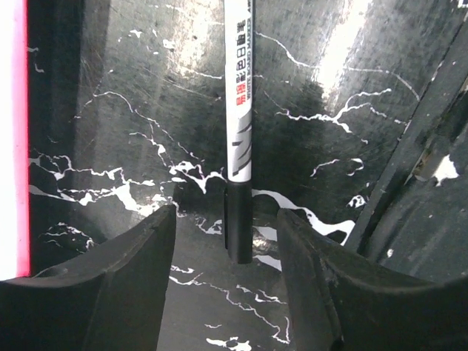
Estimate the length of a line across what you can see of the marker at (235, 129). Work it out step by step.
Actual span ≈ 1.0 cm
Opposite edges: (226, 129), (251, 129)
Apparent span = 251 - 226 = 25 px
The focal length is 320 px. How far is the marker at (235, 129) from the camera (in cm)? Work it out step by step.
Distance = focal length * actual span / apparent span = 320 * 1.0 / 25 = 12.8 cm
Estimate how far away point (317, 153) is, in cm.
13.9
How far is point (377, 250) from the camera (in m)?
0.16
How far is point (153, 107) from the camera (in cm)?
13.8
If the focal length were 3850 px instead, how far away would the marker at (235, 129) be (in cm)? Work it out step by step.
Distance = focal length * actual span / apparent span = 3850 * 1.0 / 25 = 154.0 cm
